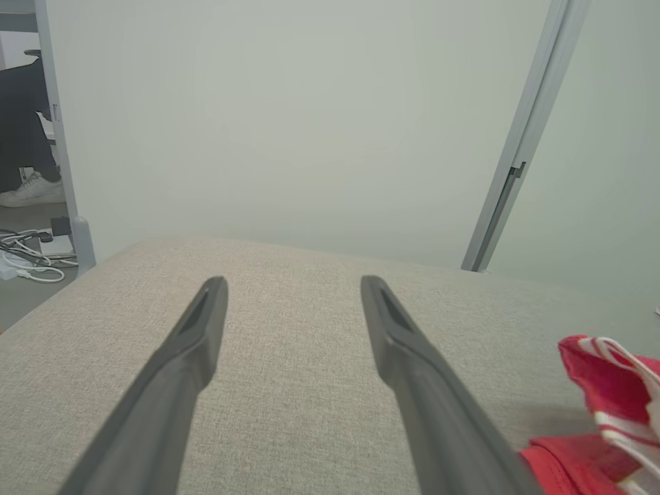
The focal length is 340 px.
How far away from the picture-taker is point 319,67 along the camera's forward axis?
2.146ft

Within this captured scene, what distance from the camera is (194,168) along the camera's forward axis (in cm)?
74.9

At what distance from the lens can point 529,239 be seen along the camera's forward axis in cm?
80.3

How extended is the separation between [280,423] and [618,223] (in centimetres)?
86.5

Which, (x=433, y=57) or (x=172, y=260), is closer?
(x=172, y=260)

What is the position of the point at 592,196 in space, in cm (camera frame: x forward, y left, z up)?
(74.8, -55.1, 10.8)

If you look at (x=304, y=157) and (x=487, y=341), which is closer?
(x=487, y=341)

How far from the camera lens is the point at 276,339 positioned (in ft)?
1.023

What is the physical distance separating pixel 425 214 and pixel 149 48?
0.676 metres

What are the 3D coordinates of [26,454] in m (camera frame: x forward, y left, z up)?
(0.193, 0.190, -0.131)

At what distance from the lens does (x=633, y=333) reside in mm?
417

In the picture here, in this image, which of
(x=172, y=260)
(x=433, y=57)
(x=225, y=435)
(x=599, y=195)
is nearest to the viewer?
(x=225, y=435)

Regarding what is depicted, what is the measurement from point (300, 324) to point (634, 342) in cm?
37.3

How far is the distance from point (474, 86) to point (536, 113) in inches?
5.38

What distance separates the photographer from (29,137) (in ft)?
4.417

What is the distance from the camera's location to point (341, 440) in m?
0.235

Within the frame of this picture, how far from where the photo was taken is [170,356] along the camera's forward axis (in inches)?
2.91

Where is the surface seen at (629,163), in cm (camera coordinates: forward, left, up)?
(71.3, -60.3, 17.0)

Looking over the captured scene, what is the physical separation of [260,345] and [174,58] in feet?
2.077

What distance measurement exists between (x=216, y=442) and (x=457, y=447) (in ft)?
0.695

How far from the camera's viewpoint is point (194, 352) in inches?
3.05

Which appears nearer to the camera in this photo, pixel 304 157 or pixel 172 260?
pixel 172 260

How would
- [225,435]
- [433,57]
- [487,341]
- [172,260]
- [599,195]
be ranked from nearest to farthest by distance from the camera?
[225,435] → [487,341] → [172,260] → [433,57] → [599,195]
